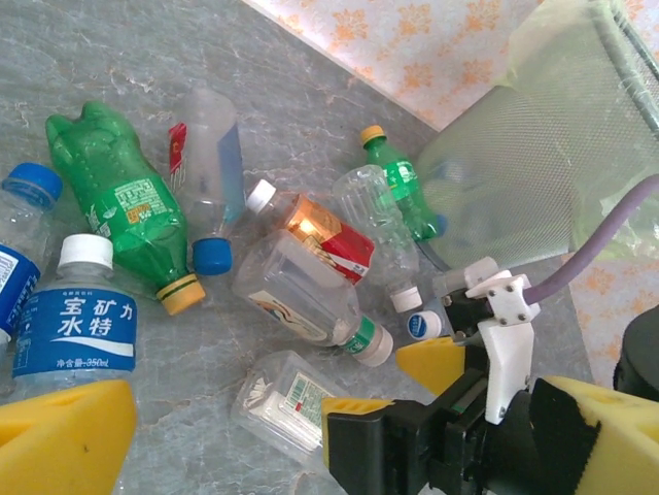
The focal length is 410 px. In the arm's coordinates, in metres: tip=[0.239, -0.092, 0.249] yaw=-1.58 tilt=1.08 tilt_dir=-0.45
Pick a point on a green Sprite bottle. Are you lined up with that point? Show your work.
Green Sprite bottle: pixel (419, 219)
Where the gripper would land if it went straight down: (109, 435)
Offset right in the image ≈ 0.278 m
Offset up in the image ≈ 0.238 m
Image right, in the arm's axes = (cos(yaw), sin(yaw)) = (cos(-1.58), sin(-1.58)) = (-0.009, -1.000)
Image up, in the arm's axes = (-sin(yaw), cos(yaw)) = (1.000, -0.009)
Move = offset right × image right + offset up × image up = 0.278 × (-0.009, -1.000) + 0.238 × (1.000, -0.009) = (0.235, -0.280) m
New position = tip + move = (0.239, -0.092) + (0.235, -0.280) = (0.474, -0.372) m
Length of the move = √(0.235² + (-0.280)²) = 0.366 m
Lined up (within 0.02 m)? 0.366 ≥ 0.02, so no
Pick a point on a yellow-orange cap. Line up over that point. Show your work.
Yellow-orange cap: pixel (183, 293)
Where the gripper would land if it went straight down: (109, 435)
Offset right in the image ≈ 0.021 m
Offset up in the image ≈ 0.092 m
Image right, in the arm's axes = (cos(yaw), sin(yaw)) = (cos(-1.58), sin(-1.58)) = (-0.009, -1.000)
Image up, in the arm's axes = (-sin(yaw), cos(yaw)) = (1.000, -0.009)
Move = offset right × image right + offset up × image up = 0.021 × (-0.009, -1.000) + 0.092 × (1.000, -0.009) = (0.092, -0.022) m
New position = tip + move = (0.239, -0.092) + (0.092, -0.022) = (0.331, -0.114) m
Length of the move = √(0.092² + (-0.022)²) = 0.095 m
Lined up before the move (within 0.02 m)? 0.095 ≥ 0.02, so no
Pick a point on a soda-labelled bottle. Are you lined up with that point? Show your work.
Soda-labelled bottle: pixel (129, 206)
Where the gripper would land if it went straight down: (109, 435)
Offset right in the image ≈ -0.028 m (measured parallel to the ground, though from here the point appears right of the landing spot)
Offset up in the image ≈ 0.139 m
Image right, in the arm's axes = (cos(yaw), sin(yaw)) = (cos(-1.58), sin(-1.58)) = (-0.009, -1.000)
Image up, in the arm's axes = (-sin(yaw), cos(yaw)) = (1.000, -0.009)
Move = offset right × image right + offset up × image up = -0.028 × (-0.009, -1.000) + 0.139 × (1.000, -0.009) = (0.139, 0.027) m
New position = tip + move = (0.239, -0.092) + (0.139, 0.027) = (0.378, -0.065) m
Length of the move = √(0.139² + 0.027²) = 0.142 m
Lined up (within 0.02 m)? 0.142 ≥ 0.02, so no
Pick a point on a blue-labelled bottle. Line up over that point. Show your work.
Blue-labelled bottle: pixel (31, 190)
Where the gripper would land if it went straight down: (109, 435)
Offset right in the image ≈ -0.085 m
Offset up in the image ≈ 0.144 m
Image right, in the arm's axes = (cos(yaw), sin(yaw)) = (cos(-1.58), sin(-1.58)) = (-0.009, -1.000)
Image up, in the arm's axes = (-sin(yaw), cos(yaw)) = (1.000, -0.009)
Move = offset right × image right + offset up × image up = -0.085 × (-0.009, -1.000) + 0.144 × (1.000, -0.009) = (0.145, 0.084) m
New position = tip + move = (0.239, -0.092) + (0.145, 0.084) = (0.384, -0.008) m
Length of the move = √(0.145² + 0.084²) = 0.168 m
Lined up before the move (within 0.02 m)? 0.168 ≥ 0.02, so no
